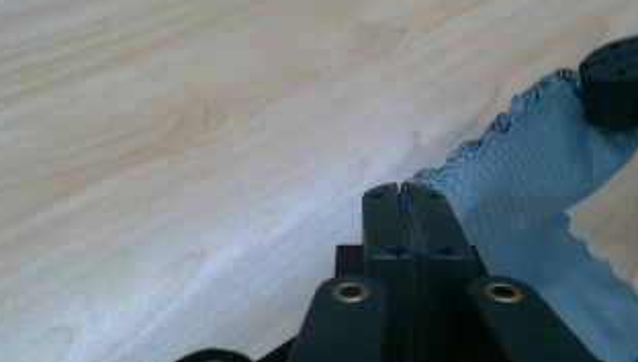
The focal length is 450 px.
> camera to the surface at (50,193) distance pls
approx. 7.3 inches
> How far away from the viewer does the surface at (41,311) sit?
approx. 6.4 inches
> For the log: distance between the surface at (369,174) and the surface at (50,193)?
approx. 5.2 inches
> Estimate how far from the lens the surface at (553,5) is.
approx. 11.6 inches
> distance from the surface at (553,5) to the surface at (41,311)?
approx. 13.1 inches
> For this image, is the camera closer to the surface at (389,1) or not, when compared with the surface at (634,242)?
nope
> At what distance from the camera does the surface at (369,174) appear?
approx. 8.1 inches
> is the camera less than 16 inches away from the surface at (209,248)
yep
